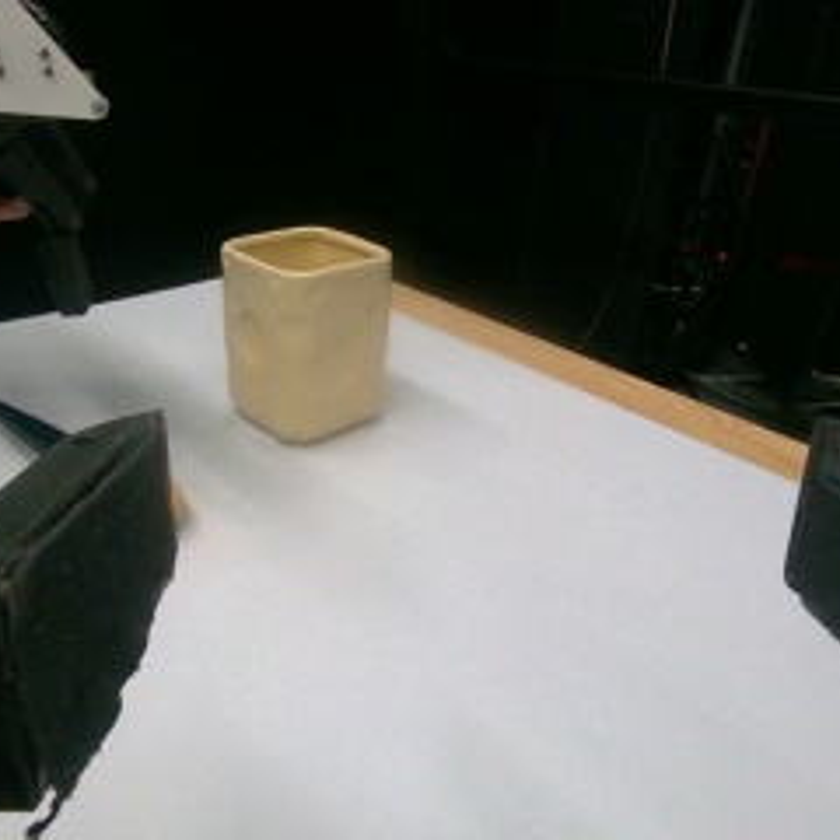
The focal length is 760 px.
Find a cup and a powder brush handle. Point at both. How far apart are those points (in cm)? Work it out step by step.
Cup: at (306, 327), depth ≈ 41.6 cm
Powder brush handle: at (26, 421), depth ≈ 43.9 cm
Difference across the image ≈ 17.3 cm
Depth difference = 43.9 - 41.6 = 2.3 cm
Straight-line distance = √(difference across the image² + depth difference²) = √(17.3² + 2.3²) = 17.5 cm
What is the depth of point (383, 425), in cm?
48.6
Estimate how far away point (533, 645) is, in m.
0.323
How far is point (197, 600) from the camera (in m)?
0.338
